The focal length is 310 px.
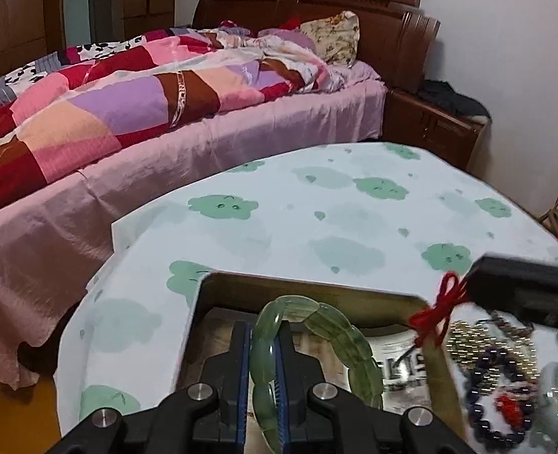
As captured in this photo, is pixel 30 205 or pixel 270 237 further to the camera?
pixel 30 205

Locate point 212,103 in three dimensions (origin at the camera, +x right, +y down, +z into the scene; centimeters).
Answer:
(-19.4, -37.5, 87.9)

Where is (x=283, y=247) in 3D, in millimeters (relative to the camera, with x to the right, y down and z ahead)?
(4, 18, 269)

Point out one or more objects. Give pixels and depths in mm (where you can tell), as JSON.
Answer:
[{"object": "open metal tin", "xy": [305, 296]}, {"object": "red knotted cord", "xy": [440, 314]}, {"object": "bed", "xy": [153, 113], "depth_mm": 739}, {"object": "green bangle", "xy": [336, 347]}, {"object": "dark purple bead bracelet", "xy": [493, 402]}]

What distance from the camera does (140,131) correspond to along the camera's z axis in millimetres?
718

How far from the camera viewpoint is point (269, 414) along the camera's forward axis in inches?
3.62

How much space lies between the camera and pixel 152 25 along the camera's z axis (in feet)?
8.613

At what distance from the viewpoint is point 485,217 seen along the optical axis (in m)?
0.350

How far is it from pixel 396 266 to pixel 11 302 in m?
0.765

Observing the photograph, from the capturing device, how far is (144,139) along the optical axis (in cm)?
72.8

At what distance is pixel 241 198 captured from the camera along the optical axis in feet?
1.022

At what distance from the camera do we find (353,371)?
0.393 ft

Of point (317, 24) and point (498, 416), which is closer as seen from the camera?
point (498, 416)

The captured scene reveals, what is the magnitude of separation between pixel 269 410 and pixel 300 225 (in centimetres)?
21.4

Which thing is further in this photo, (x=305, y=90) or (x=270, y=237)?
(x=305, y=90)

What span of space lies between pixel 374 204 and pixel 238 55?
1.113 metres

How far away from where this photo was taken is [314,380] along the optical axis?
3.29 inches

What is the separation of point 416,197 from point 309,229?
0.162m
